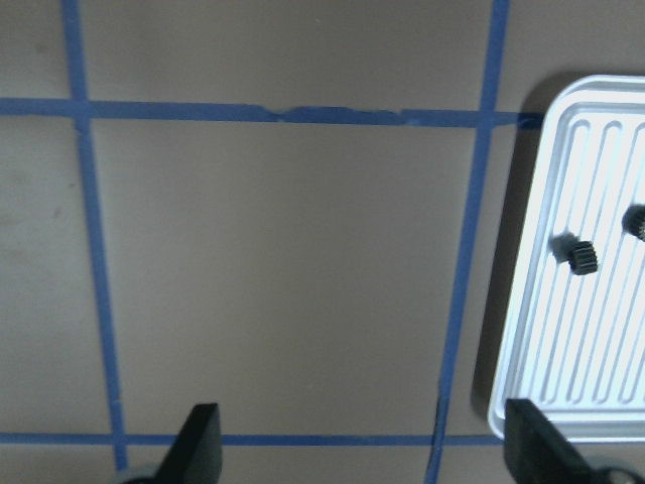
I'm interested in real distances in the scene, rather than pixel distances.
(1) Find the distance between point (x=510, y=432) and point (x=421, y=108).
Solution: 20.2 centimetres
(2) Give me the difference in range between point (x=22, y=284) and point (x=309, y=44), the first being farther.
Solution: 4.5 centimetres
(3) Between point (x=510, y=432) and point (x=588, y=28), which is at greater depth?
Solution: point (x=588, y=28)
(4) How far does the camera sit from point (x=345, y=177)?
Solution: 29.8 centimetres
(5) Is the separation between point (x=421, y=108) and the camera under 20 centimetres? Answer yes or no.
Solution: no
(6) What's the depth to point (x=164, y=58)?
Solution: 27.2 centimetres
